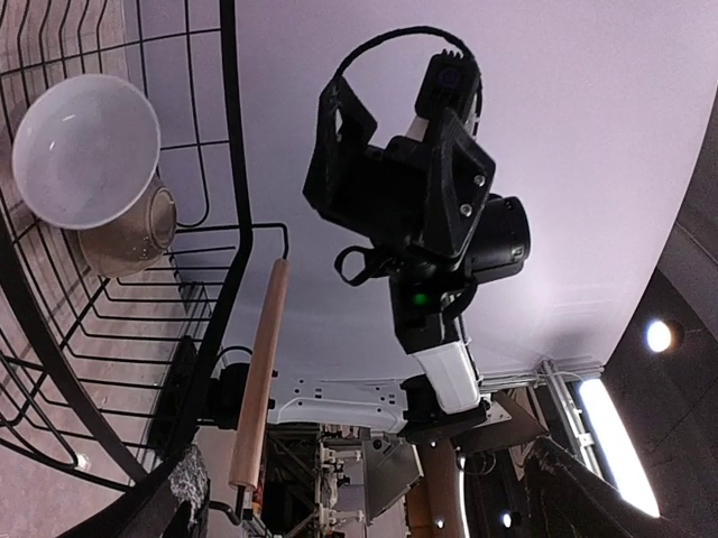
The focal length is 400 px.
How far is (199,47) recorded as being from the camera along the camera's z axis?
1.385ft

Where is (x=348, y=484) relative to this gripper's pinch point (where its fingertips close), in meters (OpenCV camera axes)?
(-0.112, 1.975, 3.276)

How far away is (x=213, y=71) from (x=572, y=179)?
0.561 metres

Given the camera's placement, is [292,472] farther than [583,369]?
Yes

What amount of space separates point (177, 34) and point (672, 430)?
3443 millimetres

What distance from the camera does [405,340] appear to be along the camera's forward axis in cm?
37.9

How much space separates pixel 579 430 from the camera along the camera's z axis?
2.231 ft

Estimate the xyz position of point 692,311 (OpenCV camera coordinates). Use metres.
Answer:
(2.318, 0.284, 2.067)

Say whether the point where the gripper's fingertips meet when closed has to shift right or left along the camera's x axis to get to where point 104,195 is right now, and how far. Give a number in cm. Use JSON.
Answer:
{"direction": "left", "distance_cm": 19.8}

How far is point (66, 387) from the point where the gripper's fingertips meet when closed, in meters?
0.114

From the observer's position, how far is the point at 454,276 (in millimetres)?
324

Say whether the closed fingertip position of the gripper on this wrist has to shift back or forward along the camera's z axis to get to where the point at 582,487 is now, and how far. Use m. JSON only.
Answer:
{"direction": "back", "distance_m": 0.030}

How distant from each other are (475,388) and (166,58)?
1.885ft

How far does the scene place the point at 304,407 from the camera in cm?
49.3

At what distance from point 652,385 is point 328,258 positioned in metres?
3.147

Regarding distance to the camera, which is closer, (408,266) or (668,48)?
(408,266)

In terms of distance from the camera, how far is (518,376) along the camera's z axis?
854 millimetres

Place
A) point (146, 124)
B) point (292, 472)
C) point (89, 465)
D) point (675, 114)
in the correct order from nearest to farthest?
1. point (146, 124)
2. point (89, 465)
3. point (675, 114)
4. point (292, 472)

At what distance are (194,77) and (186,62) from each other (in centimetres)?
2.5

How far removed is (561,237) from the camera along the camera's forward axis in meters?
0.637

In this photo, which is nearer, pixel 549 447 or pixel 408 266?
pixel 549 447

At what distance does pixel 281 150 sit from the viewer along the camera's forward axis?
528mm

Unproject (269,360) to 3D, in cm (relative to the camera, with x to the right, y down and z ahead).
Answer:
(-7.1, 7.1, 30.0)

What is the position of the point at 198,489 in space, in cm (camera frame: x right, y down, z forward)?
(-4.2, 5.7, 8.6)

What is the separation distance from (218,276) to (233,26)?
0.418m

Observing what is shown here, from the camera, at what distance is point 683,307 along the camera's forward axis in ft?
7.111

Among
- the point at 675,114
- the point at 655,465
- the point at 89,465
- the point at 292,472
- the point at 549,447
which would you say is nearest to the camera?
the point at 549,447
